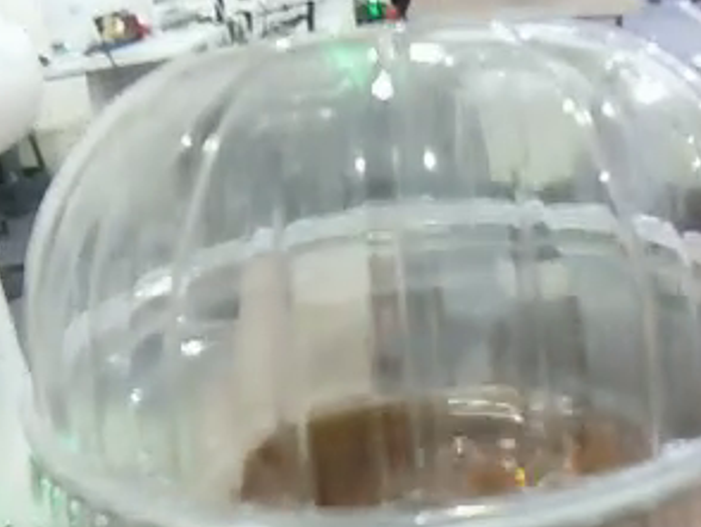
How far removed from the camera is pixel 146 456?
80mm

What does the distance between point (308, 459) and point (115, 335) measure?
0.024 m

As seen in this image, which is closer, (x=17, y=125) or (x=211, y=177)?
(x=211, y=177)

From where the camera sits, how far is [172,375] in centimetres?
8.1

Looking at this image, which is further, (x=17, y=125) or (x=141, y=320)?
(x=17, y=125)

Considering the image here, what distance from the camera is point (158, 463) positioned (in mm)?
80

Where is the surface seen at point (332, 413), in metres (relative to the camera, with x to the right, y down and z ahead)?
(-0.002, 0.013, 0.077)

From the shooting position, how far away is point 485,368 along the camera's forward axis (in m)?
0.077

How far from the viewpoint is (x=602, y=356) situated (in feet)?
0.249

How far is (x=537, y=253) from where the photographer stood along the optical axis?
0.078 m

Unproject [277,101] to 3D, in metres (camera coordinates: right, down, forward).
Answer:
(-0.007, -0.016, 0.086)

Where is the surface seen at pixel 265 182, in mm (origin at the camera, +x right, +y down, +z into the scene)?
(-8, -8, 83)

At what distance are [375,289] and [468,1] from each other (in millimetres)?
2182

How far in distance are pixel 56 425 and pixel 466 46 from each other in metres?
0.057

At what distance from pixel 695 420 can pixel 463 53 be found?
0.043m

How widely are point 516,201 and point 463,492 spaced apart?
27 mm

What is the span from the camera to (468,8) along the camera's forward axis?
1.983 meters

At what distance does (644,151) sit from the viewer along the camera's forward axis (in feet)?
0.265

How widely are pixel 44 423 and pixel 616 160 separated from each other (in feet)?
0.209

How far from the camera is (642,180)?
0.080 m

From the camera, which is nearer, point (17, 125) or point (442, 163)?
point (442, 163)
